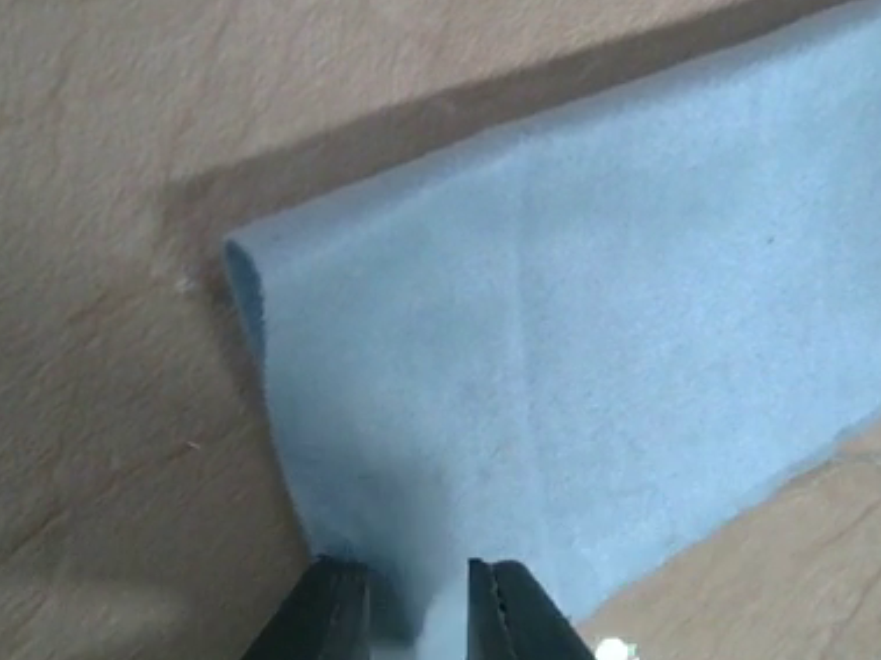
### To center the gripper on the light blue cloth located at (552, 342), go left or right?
Right

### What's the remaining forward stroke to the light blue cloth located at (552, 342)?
About 17 mm

